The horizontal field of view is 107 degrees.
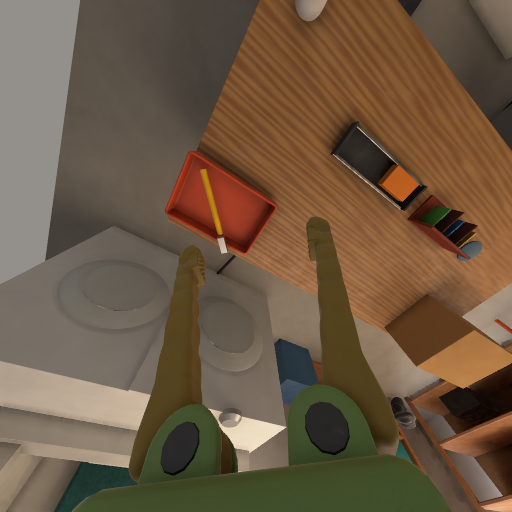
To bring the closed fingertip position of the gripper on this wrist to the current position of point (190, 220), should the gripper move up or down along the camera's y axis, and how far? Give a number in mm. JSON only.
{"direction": "up", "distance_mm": 93}

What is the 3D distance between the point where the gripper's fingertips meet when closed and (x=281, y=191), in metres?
0.415

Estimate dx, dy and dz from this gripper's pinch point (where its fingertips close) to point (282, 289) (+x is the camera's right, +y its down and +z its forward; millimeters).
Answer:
(244, 317, 1521)

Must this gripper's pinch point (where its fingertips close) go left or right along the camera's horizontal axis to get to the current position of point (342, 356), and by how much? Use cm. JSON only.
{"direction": "right", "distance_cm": 2.9}

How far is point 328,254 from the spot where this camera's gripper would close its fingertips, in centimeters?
7.8

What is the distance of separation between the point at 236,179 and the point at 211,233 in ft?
0.567

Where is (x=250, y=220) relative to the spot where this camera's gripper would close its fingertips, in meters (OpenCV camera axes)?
(-0.015, -0.097, 0.397)

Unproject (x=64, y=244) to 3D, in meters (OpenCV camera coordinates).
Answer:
(-1.442, -0.087, 1.401)

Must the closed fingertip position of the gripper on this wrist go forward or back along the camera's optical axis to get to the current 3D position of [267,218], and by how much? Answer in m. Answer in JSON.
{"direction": "forward", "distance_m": 0.359}

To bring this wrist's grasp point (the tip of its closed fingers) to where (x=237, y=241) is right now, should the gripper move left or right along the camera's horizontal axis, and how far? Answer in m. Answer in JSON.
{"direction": "left", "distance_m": 0.058}

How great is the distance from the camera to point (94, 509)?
29 mm

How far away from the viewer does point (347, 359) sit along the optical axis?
0.182 ft

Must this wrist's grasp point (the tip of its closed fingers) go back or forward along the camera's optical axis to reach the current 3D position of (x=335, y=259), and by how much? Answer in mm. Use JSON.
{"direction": "back", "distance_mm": 68}

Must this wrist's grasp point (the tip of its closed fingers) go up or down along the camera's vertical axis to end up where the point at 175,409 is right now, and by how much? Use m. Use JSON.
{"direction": "down", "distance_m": 0.057}

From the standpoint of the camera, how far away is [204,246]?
146.0 cm

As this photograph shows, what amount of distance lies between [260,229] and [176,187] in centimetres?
24.8

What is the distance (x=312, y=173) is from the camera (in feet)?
1.713

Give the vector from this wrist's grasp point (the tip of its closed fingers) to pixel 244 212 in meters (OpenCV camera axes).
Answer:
(-0.032, -0.119, 0.385)

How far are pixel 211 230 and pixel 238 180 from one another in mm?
176

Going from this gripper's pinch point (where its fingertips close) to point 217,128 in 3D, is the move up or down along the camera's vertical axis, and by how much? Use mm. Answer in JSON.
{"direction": "up", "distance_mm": 306}
